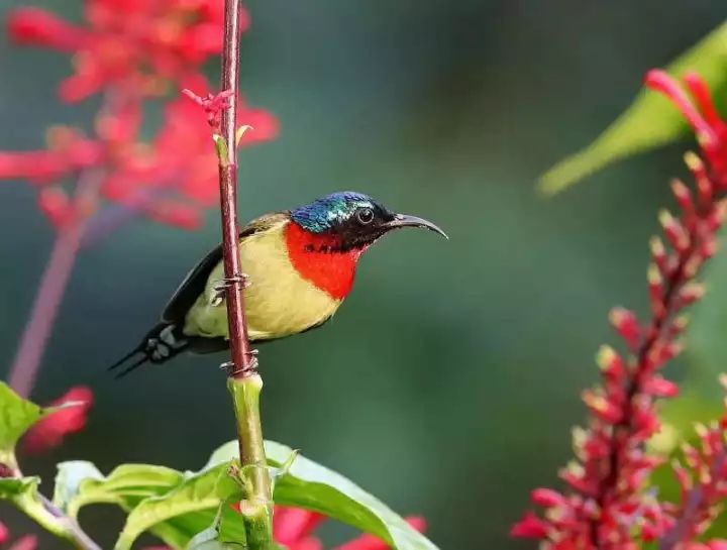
width of the bird: 3 centimetres.
the bird actual length: 9 centimetres.
the bird camera depth: 49 centimetres.
